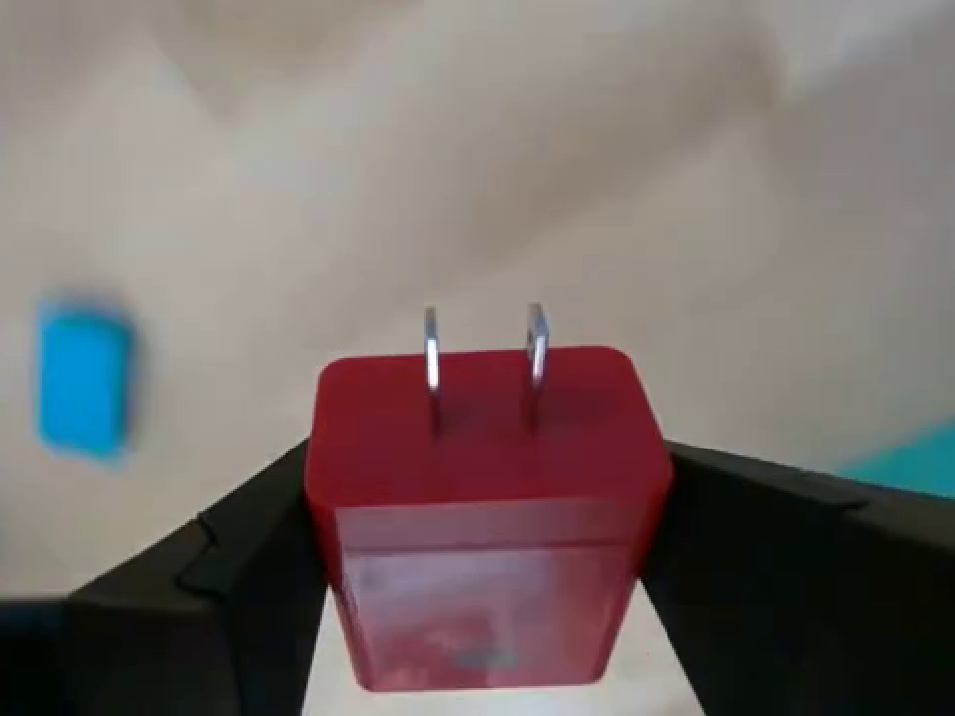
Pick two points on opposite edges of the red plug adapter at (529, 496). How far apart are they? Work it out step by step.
Physical size ~ 4.3 cm
Edges: (312, 506), (667, 490)
Apparent size = sqrt((667 - 312)**2 + (506 - 490)**2) = 355 px
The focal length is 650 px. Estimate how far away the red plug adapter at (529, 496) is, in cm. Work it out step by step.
Depth = focal length * physical size / apparent size = 650 * 4.3 / 355 = 7.9 cm
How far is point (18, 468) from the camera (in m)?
0.314
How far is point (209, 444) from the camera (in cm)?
29.4
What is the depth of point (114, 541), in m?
0.324
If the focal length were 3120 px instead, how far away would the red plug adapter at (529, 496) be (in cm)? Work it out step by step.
Depth = focal length * physical size / apparent size = 3120 * 4.3 / 355 = 37.8 cm
